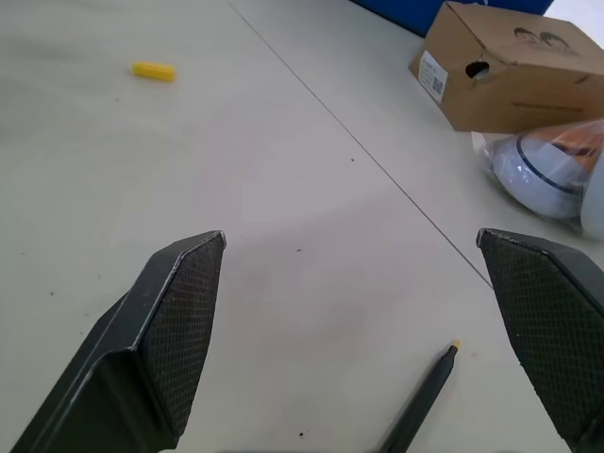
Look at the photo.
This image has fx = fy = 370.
Along the viewing direction, how far away is the marker near (417, 405)? (in cm) I'd say 19.0 centimeters.
nearer the camera? the surface at (161, 268) or the surface at (491, 99) The surface at (161, 268), I think.
How far is the surface at (427, 138) from where the picture was taken? (in cm) 36.0 centimeters, roughly.
What's the camera depth reading for the surface at (510, 165)? (in cm) Its depth is about 32.0 centimeters.
